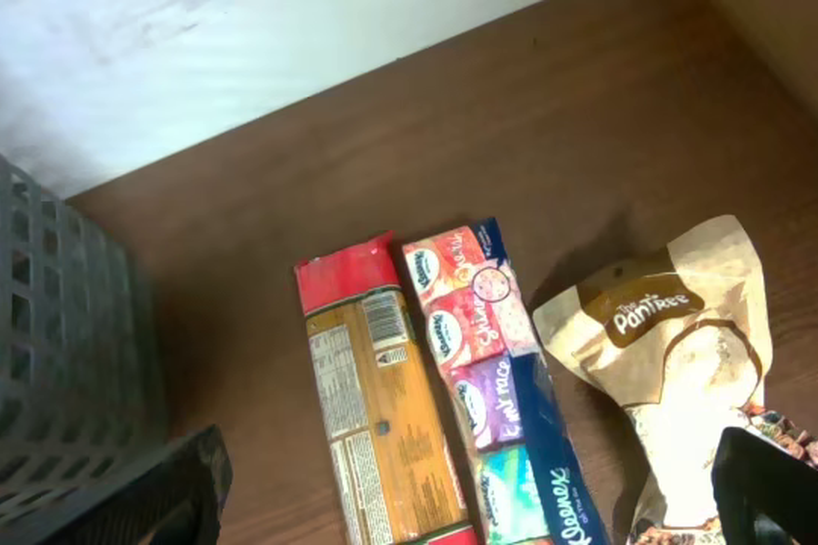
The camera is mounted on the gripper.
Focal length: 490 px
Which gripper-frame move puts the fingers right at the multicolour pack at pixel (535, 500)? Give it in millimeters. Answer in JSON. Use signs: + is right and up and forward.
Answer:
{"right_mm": 35, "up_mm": -165, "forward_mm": 129}
